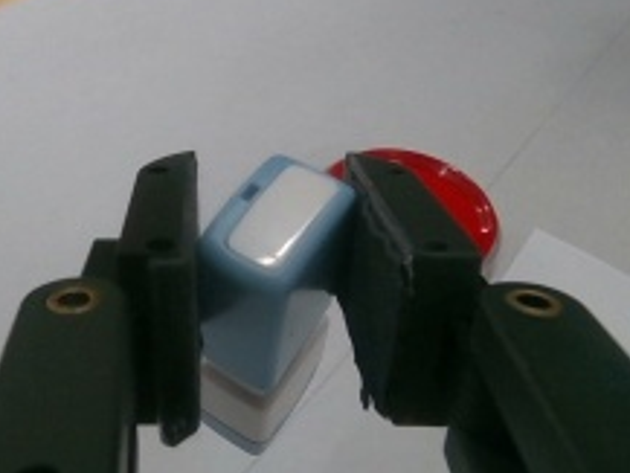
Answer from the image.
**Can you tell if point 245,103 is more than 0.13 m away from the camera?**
yes

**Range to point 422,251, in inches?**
3.4 in

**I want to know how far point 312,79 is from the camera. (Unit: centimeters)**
35.9 cm

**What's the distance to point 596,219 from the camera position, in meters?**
0.312 m

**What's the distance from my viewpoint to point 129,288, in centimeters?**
8.1 cm

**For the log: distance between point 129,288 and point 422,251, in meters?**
0.039 m

